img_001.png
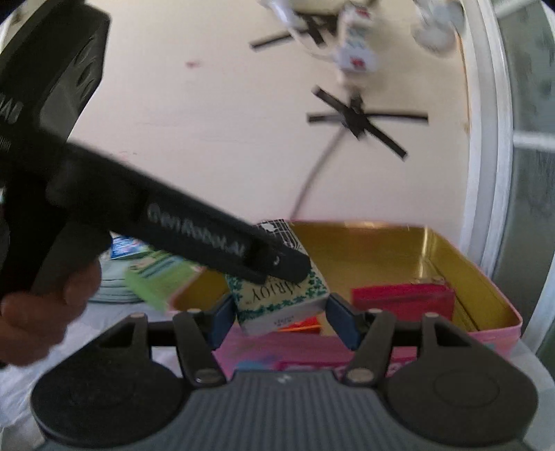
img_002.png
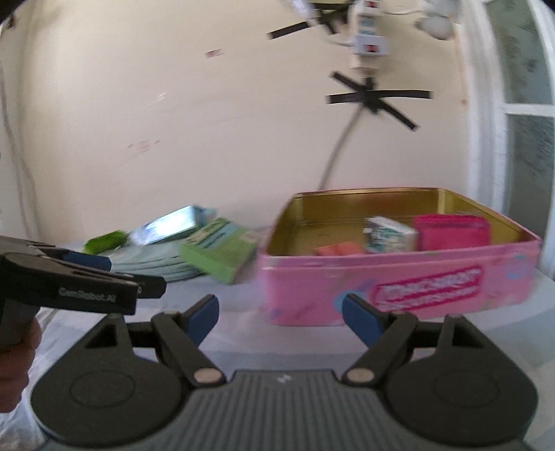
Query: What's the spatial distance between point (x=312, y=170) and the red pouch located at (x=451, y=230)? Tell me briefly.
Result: My estimate is 31.4 centimetres.
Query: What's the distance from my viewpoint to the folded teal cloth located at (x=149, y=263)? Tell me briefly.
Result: Depth: 33.4 centimetres.
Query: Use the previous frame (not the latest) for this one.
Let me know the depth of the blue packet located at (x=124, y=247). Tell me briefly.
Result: Roughly 38.1 centimetres.
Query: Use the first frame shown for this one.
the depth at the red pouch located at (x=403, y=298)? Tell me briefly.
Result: Estimated at 20.5 centimetres.
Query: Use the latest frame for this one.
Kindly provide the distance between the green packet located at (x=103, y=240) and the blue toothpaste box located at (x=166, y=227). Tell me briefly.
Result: I get 13.4 centimetres.
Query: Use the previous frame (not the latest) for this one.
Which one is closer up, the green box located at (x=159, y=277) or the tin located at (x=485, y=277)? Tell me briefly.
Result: That would be the tin.
